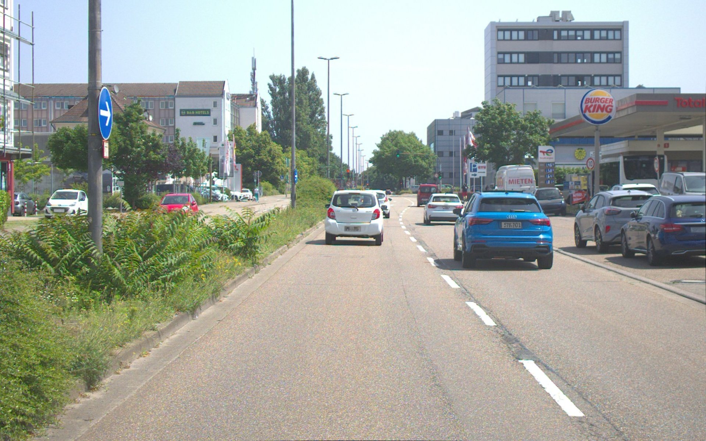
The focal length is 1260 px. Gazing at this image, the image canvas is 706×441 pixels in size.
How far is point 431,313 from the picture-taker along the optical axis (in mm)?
16272

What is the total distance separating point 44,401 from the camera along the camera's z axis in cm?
784

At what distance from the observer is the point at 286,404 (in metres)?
9.47

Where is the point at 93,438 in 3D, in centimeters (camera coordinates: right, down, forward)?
(-162, 139, 791)

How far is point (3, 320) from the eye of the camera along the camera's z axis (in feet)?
22.3

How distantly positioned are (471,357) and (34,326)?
5.75 meters

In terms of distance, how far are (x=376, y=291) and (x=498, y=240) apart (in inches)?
221

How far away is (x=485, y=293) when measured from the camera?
64.9 feet

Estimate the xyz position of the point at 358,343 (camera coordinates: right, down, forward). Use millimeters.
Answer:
(82, 1316, 13092)

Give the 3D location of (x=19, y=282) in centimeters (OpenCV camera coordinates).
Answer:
(-193, 39, 733)

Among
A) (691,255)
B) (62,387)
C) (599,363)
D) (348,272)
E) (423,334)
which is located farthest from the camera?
(691,255)

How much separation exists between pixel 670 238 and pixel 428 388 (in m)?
16.7

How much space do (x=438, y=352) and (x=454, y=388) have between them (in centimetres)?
230

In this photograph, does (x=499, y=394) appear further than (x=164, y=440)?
Yes

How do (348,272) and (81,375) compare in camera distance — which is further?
(348,272)

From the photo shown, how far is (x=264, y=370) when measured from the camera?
11011 millimetres

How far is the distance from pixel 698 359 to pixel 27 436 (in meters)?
7.16

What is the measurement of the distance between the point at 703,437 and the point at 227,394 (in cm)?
359

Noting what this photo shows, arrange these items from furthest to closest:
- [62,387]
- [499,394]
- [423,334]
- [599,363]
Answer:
[423,334] > [599,363] > [499,394] > [62,387]

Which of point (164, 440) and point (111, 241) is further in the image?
point (111, 241)

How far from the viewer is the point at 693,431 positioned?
8.56 meters

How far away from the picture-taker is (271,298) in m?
18.2

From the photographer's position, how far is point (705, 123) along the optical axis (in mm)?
74086
